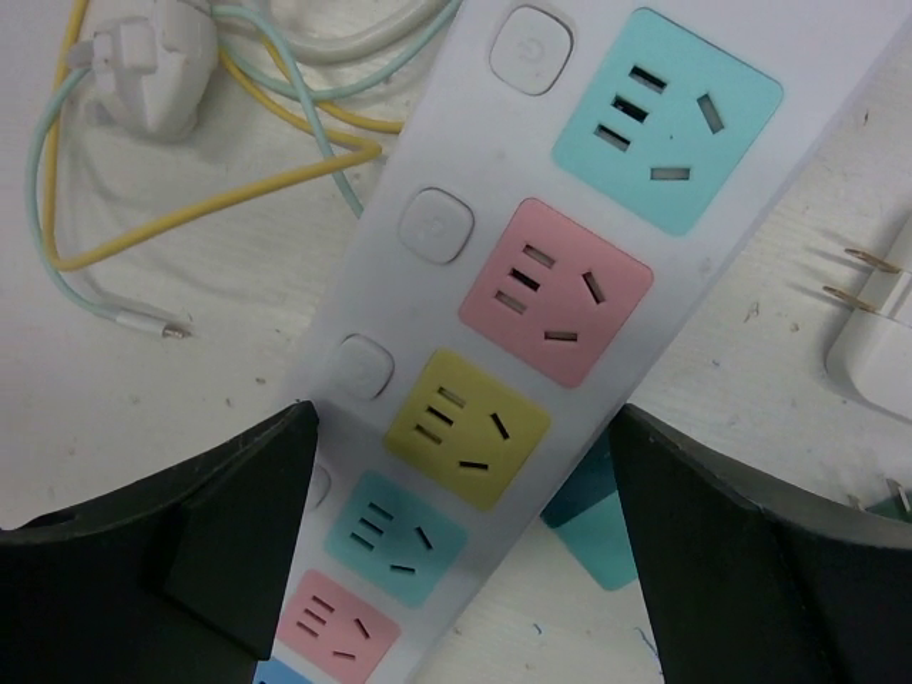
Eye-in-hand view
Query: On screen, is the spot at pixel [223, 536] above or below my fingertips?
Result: below
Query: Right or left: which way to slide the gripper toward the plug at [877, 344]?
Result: right
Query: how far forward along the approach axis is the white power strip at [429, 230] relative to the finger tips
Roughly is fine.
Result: 2cm
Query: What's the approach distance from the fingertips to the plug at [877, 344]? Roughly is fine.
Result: 3cm
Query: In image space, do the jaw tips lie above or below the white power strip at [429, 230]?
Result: below
